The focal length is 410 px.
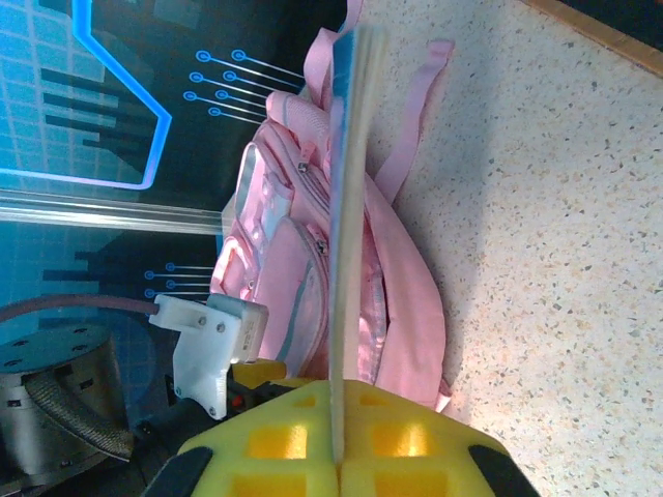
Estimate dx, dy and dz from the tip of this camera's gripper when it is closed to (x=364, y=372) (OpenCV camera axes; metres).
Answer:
(0.021, 0.050, 0.194)

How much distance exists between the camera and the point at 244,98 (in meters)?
0.58

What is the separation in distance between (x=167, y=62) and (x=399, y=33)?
301mm

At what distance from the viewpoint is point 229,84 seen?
549 millimetres

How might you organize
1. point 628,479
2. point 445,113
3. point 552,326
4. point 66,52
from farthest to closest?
point 66,52 > point 445,113 > point 552,326 > point 628,479

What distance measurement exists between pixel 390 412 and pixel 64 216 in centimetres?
83.3

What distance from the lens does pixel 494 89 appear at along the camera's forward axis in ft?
0.91

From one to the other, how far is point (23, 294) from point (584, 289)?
80.8cm

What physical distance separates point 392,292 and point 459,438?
0.741ft

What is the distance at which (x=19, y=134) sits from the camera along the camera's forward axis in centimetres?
57.9

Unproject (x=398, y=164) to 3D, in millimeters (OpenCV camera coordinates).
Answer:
(58, -78, 358)

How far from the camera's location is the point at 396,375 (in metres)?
0.28

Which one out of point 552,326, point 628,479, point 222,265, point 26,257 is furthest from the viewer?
point 26,257

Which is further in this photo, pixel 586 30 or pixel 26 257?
pixel 26 257

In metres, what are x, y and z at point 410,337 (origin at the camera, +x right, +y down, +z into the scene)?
(0.054, 0.059, 0.284)

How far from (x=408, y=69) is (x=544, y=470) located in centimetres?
31.8

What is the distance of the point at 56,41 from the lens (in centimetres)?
45.6

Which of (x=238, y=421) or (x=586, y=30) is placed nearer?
(x=238, y=421)

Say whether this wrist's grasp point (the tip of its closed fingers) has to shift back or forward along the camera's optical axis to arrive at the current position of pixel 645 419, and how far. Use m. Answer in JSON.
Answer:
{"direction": "forward", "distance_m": 0.100}

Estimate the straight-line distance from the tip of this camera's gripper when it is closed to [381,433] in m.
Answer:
0.02

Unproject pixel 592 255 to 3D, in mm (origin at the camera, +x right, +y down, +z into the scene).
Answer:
(140, 1, 218)

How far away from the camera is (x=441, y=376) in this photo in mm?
302

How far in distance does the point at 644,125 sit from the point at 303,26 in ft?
1.30

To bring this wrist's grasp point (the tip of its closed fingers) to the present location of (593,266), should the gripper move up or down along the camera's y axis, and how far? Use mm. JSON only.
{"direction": "up", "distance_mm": 27}

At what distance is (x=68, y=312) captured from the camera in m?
0.70

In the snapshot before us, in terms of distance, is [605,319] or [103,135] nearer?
[605,319]

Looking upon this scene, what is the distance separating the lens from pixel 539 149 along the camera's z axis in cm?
24.7
